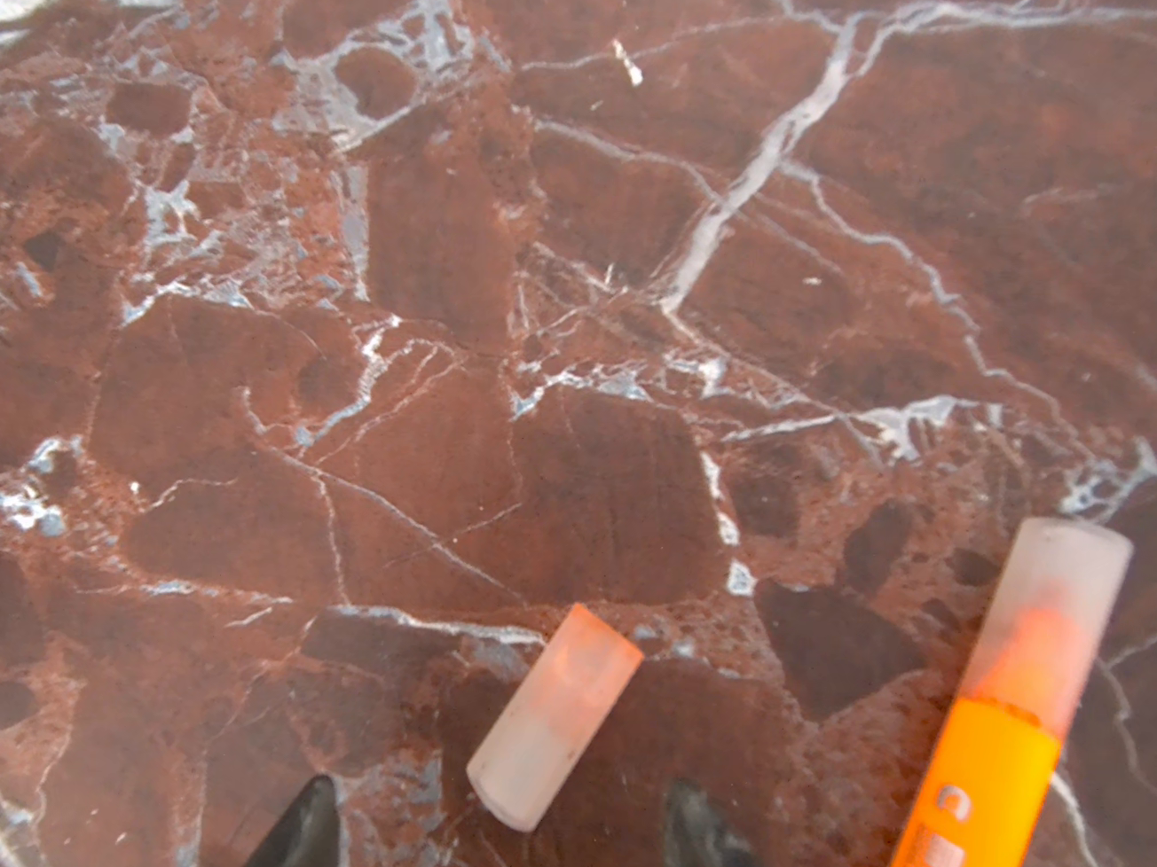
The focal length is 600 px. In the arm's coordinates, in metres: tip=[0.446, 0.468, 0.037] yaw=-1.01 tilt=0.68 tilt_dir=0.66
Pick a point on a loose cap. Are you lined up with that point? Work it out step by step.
Loose cap: at (553, 714)
Spot straight below the gripper: (490, 785)
Offset right in the picture: about 0.011 m
Offset up in the picture: about 0.011 m
Picture right, in the arm's axes = (cos(yaw), sin(yaw)) = (cos(-1.01), sin(-1.01)) = (0.532, -0.847)
Picture up, in the arm's axes = (-sin(yaw), cos(yaw)) = (0.847, 0.532)
Move = offset right * picture right + offset up * picture up = 0.011 * (0.532, -0.847) + 0.011 * (0.847, 0.532) = (0.015, -0.003) m
Target = tip + move = (0.446, 0.468) + (0.015, -0.003) = (0.461, 0.465) m
Distance to move = sqrt(0.015^2 + (-0.003)^2) = 0.015 m
Lined up (within 0.02 m)? 0.015 < 0.02, so yes
